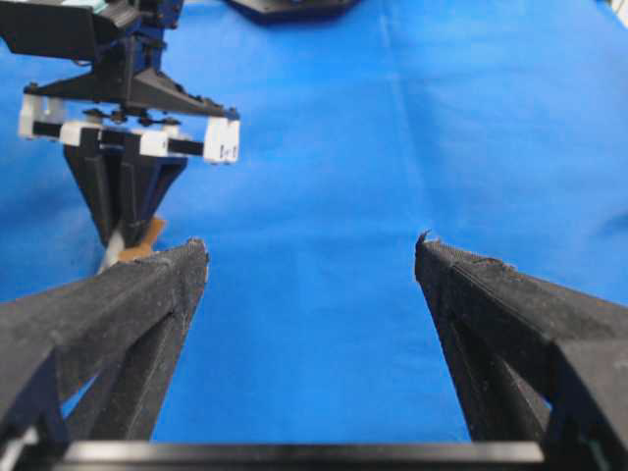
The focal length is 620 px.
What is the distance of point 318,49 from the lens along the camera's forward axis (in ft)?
2.054

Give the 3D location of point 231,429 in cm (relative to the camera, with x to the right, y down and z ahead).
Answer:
(-4.4, 12.3, 38.6)

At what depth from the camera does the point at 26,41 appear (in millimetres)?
306

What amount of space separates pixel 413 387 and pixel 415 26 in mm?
394

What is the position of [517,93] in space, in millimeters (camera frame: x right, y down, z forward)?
(192, -123, 556)

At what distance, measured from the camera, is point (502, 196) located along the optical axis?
0.481 m

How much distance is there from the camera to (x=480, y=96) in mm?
558

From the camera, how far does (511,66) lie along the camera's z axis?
581mm

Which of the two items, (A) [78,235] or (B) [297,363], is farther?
(A) [78,235]

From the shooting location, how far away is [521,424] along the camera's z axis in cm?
12.2

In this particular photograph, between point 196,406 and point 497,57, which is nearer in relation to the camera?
point 196,406

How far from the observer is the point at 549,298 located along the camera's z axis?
11.0 cm

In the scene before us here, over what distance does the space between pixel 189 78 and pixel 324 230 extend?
0.241 meters

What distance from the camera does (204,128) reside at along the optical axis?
56.6 centimetres

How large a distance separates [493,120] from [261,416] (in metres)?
0.320

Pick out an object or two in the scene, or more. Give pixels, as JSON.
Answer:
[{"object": "sponge", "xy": [145, 238]}]

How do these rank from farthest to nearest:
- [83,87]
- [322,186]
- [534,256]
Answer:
[322,186], [534,256], [83,87]

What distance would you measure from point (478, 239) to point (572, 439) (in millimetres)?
384
